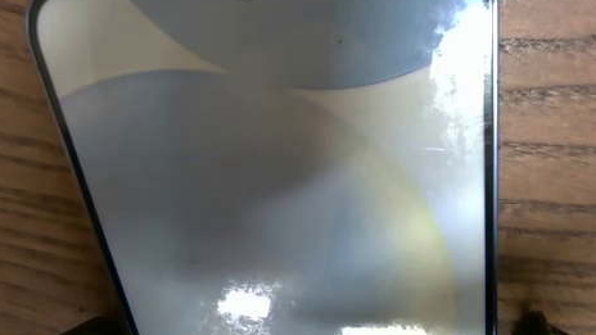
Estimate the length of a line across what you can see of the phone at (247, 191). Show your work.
True size ≈ 8.0 cm
Edges: (82, 191), (496, 191)
Size in the image = 496 - 82 = 414 px
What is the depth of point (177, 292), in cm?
8.8
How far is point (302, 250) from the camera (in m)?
0.08
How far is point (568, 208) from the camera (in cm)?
8.5
